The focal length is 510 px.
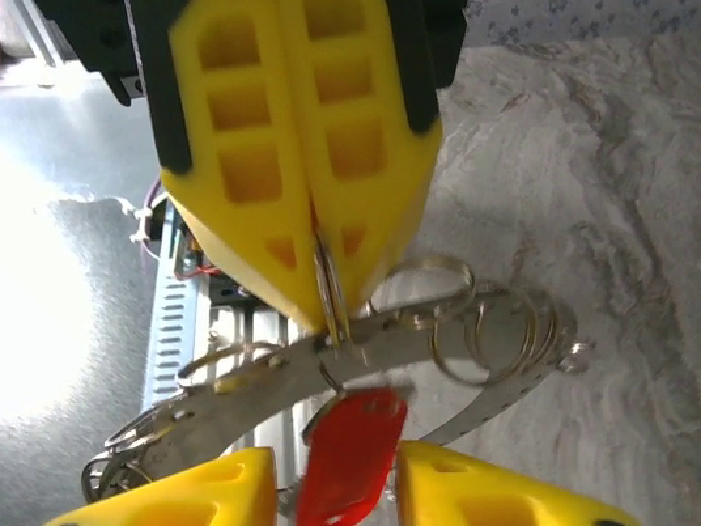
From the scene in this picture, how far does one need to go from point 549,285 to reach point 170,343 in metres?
0.333

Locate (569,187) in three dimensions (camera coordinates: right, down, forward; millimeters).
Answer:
(221, -76, 525)

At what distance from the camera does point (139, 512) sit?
68 mm

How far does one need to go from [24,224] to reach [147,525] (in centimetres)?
52.6

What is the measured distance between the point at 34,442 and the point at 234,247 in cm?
38.7

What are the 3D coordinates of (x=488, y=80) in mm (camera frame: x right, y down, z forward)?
(166, -220, 627)

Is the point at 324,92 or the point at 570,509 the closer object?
the point at 570,509

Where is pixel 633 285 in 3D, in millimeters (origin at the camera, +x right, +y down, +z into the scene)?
(250, 20, 457)

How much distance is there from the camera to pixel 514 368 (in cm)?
11.4

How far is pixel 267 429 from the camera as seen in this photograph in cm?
38.0

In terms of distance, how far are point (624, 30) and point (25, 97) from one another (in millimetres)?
806

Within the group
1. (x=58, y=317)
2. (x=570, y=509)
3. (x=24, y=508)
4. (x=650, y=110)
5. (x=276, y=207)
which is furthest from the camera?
(x=650, y=110)

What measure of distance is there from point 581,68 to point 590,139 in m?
0.130

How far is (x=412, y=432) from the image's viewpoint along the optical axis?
381 mm

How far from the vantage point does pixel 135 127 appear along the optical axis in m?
0.576

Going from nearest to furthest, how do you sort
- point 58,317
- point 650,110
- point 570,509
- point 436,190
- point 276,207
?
point 570,509, point 276,207, point 58,317, point 436,190, point 650,110

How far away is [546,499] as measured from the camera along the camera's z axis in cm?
7.0

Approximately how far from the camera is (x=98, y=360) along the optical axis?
1.358ft

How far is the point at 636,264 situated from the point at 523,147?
0.560 feet

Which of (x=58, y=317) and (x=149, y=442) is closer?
(x=149, y=442)

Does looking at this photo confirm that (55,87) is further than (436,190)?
Yes

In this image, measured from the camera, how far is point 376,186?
90 mm

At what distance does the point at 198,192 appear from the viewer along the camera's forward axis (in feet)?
0.287
